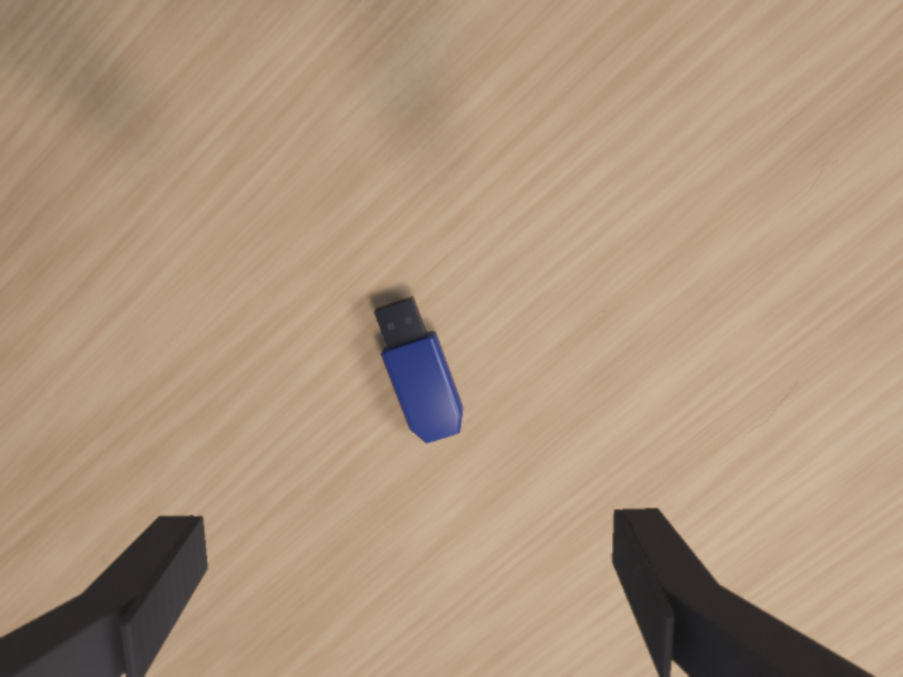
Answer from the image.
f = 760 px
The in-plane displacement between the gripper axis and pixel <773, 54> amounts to 93 mm right and 87 mm up.
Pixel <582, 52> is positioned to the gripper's right.
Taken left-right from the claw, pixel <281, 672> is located 50 mm left.
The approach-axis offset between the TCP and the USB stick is 99 mm.
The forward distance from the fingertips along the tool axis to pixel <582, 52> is 103 mm.
